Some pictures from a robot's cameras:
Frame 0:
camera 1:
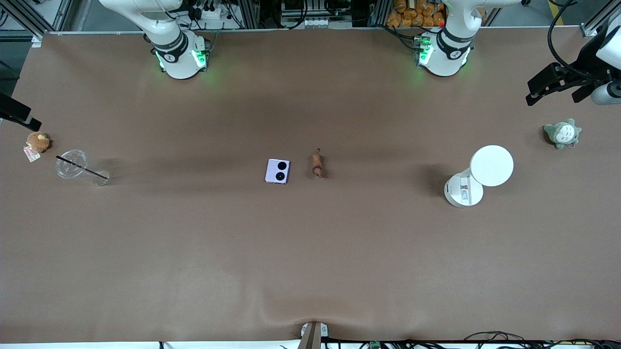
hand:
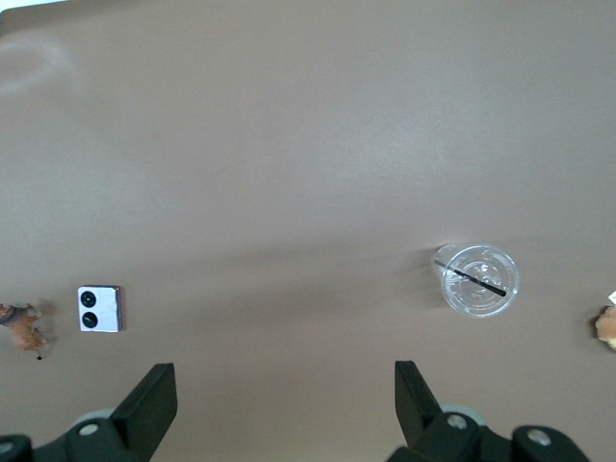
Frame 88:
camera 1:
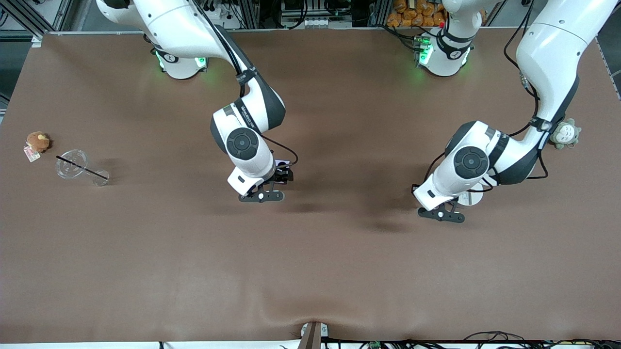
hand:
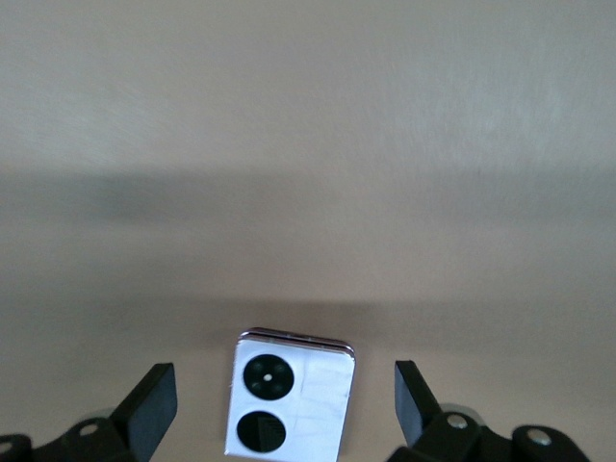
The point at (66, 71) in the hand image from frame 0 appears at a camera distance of 66cm.
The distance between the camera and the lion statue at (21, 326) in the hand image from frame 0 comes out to 70cm.
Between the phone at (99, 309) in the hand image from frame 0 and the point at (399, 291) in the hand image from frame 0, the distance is 55cm.
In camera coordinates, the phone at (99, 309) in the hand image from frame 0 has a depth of 69cm.
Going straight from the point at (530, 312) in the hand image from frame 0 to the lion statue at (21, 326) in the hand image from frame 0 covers 92cm.
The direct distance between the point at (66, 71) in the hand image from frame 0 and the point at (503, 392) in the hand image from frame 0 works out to 95cm.
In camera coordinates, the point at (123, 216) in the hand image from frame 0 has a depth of 68cm.
